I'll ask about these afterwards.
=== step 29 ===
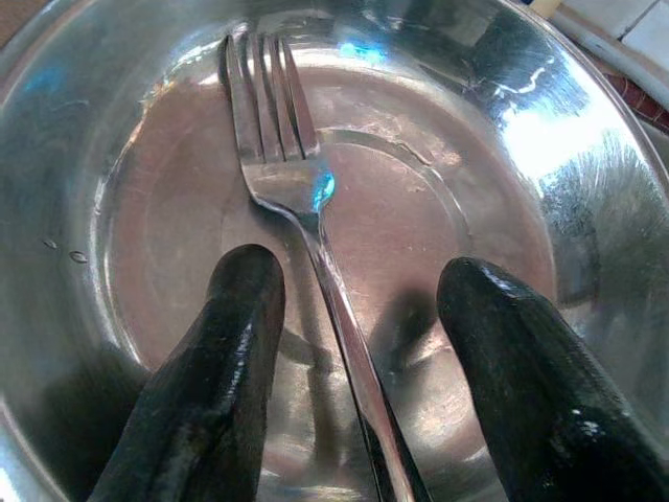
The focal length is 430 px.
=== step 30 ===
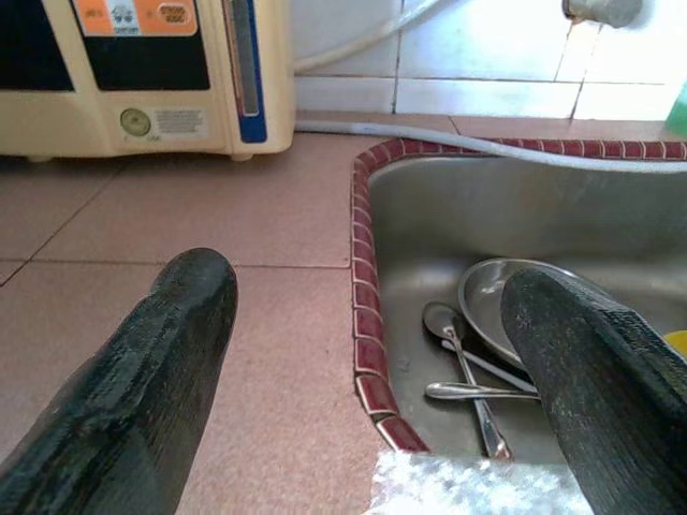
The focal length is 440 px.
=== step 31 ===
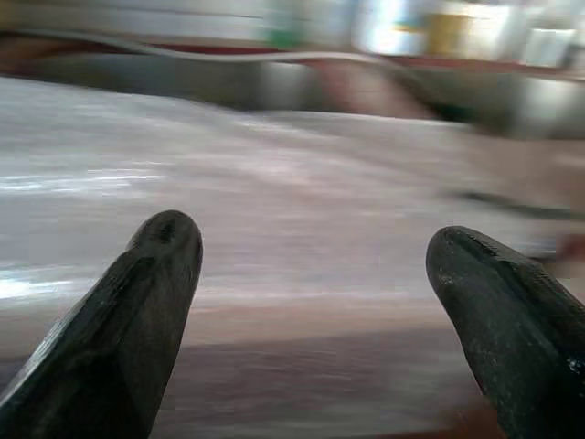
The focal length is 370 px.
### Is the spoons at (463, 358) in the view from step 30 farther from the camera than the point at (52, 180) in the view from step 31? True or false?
True

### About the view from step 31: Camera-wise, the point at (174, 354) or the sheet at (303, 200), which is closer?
The point at (174, 354)

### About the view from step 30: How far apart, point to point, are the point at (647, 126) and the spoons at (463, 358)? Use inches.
Approx. 12.7 inches

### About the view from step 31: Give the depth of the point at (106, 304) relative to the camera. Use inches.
Approx. 2.4 inches

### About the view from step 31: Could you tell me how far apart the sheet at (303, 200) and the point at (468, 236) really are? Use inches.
Approx. 6.4 inches

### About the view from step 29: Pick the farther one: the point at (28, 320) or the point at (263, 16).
The point at (263, 16)

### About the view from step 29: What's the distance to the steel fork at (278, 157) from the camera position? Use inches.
Approx. 4.8 inches

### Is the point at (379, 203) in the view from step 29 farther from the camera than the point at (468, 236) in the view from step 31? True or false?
True

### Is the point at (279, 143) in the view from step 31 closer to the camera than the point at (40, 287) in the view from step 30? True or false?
False

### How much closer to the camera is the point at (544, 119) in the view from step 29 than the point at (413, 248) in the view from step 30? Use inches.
11.6 inches

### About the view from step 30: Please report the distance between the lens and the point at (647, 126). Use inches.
Approx. 17.9 inches

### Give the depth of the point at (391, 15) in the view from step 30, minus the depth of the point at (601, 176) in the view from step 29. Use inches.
10.4 inches

